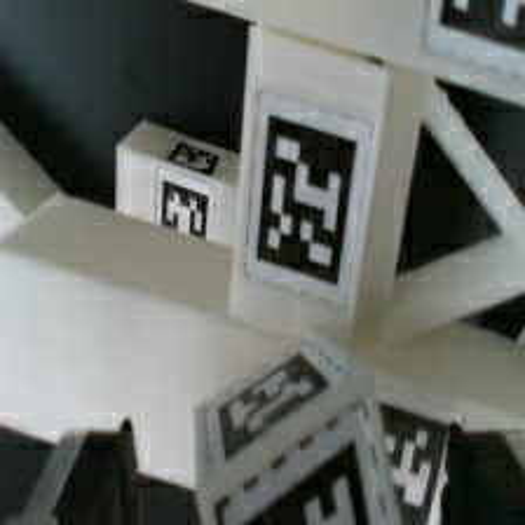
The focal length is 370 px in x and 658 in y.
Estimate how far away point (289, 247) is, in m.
0.089
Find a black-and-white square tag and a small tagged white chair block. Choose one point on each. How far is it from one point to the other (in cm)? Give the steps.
Black-and-white square tag: at (310, 162), depth ≈ 8.4 cm
Small tagged white chair block: at (315, 116), depth ≈ 8.2 cm
Offset across the image ≈ 0.6 cm
Depth offset = 8.4 − 8.2 = 0.2 cm
Distance = √(offset across the image² + depth offset²) = √(0.6² + 0.2²) = 0.6 cm
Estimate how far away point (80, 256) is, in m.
0.097
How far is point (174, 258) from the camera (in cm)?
10.6
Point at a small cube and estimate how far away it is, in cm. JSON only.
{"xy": [298, 439], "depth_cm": 5.9}
